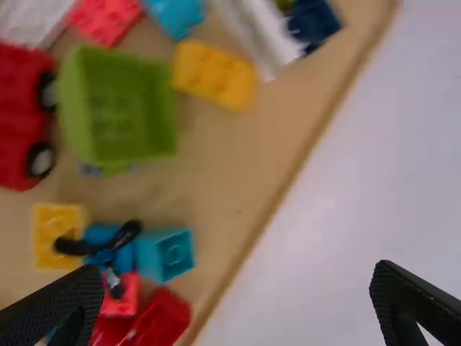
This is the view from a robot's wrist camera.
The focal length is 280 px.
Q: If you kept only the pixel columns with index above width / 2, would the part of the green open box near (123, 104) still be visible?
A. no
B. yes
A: A. no
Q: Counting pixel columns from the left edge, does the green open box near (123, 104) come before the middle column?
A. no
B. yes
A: B. yes
